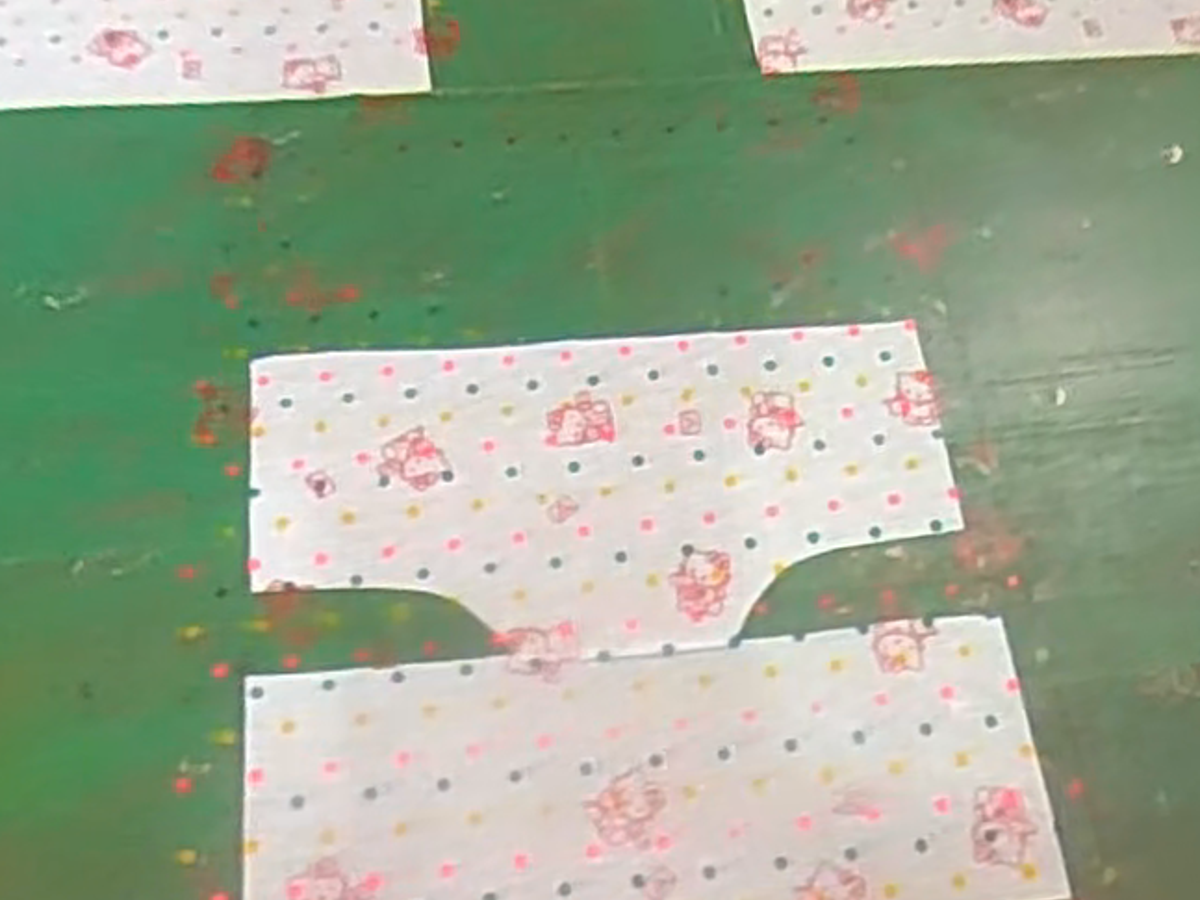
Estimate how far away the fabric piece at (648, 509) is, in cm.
61.2
